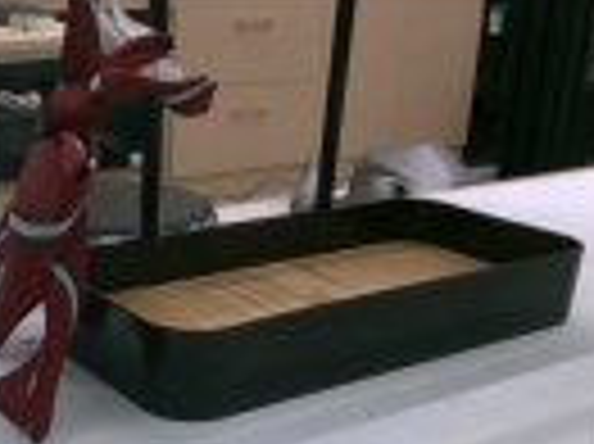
(1) Which is closer to where the photo was taken from, point (52, 138) or point (228, 129)? Answer in JSON.
Solution: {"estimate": "point (52, 138)"}
(2) i need the depth for point (405, 292)
Answer in inches. Answer in JSON.
Solution: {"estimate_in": 13.5}
(3) Give me the range from the camera to point (269, 174). Answer in inches. Answer in JSON.
Solution: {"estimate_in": 137.0}
